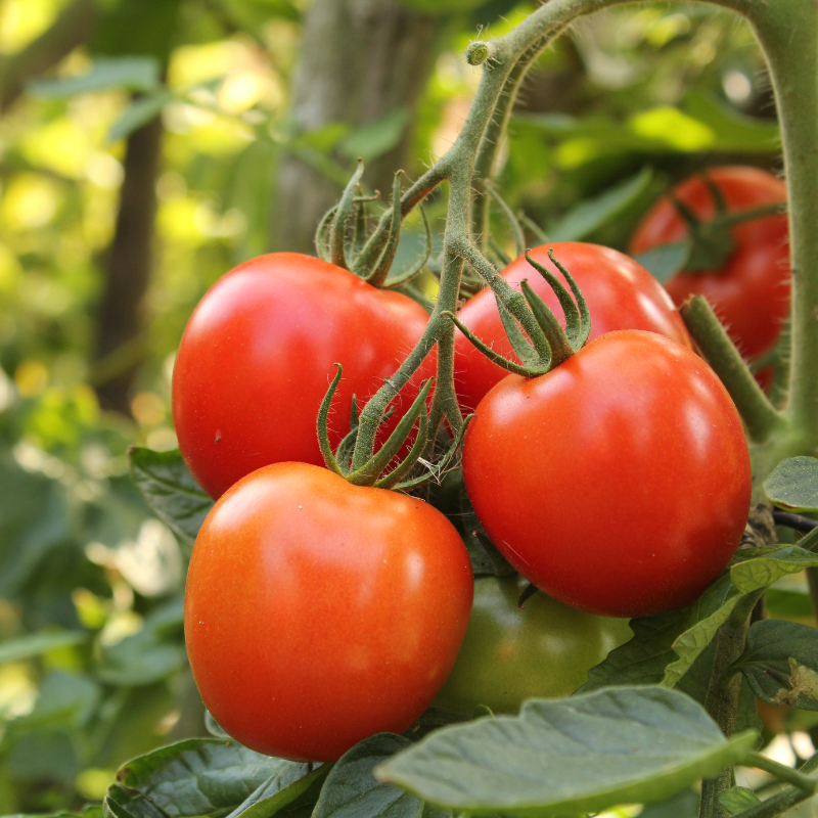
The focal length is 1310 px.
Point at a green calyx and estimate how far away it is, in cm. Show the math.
Position in the image: (389, 449)
Opposite edges: (319, 437), (454, 453)
Size in the image = √((454 - 319)² + (453 - 437)²) = 136 px
True size ≈ 3.2 cm
Depth = focal length · true size / size in the image = 1310 · 3.2 / 136 = 30.8 cm
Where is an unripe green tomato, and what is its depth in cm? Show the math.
Position in the image: (524, 648)
Opposite edges: (438, 695), (626, 620)
Size in the image = √((626 - 438)² + (695 - 620)²) = 202 px
True size ≈ 5.1 cm
Depth = focal length · true size / size in the image = 1310 · 5.1 / 202 = 33.1 cm
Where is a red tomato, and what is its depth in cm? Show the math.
Position in the image: (322, 610)
Opposite edges: (226, 729), (414, 498)
Size in the image = √((414 - 226)² + (729 - 498)²) = 298 px
True size ≈ 6.7 cm
Depth = focal length · true size / size in the image = 1310 · 6.7 / 298 = 29.5 cm
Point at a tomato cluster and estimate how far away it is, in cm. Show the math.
Position in the image: (394, 561)
Opposite edges: (193, 561), (741, 430)
Size in the image = √((741 - 193)² + (561 - 430)²) = 563 px
True size ≈ 12.9 cm
Depth = focal length · true size / size in the image = 1310 · 12.9 / 563 = 30.0 cm
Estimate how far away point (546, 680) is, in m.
0.328
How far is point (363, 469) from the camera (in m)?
0.309
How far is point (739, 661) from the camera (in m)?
0.313
